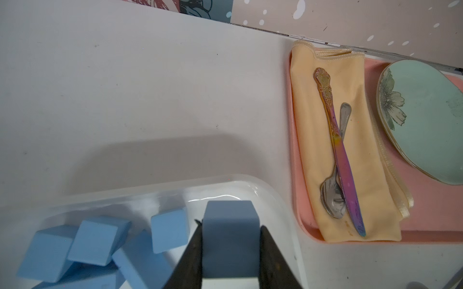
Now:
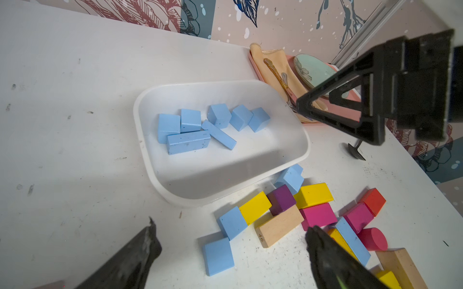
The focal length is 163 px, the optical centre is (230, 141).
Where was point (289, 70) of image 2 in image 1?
[361, 97]
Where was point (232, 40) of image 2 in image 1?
[270, 21]
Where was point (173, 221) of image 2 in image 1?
out of view
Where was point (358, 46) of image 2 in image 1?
out of view
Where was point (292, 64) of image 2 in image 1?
[374, 83]
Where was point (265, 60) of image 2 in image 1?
[316, 73]
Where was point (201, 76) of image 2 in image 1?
[178, 109]
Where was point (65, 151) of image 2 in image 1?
out of view
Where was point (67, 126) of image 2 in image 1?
out of view
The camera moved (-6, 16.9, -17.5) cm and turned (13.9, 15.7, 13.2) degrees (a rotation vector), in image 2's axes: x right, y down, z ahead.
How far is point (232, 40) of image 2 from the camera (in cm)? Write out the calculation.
Same point in image 1: (270, 21)
Lens distortion: small, but non-square pixels can throw off triangulation
Estimated depth ≈ 51.1 cm
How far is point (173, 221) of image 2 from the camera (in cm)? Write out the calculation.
Same point in image 1: out of view, so can't triangulate
Estimated depth ≈ 20.1 cm
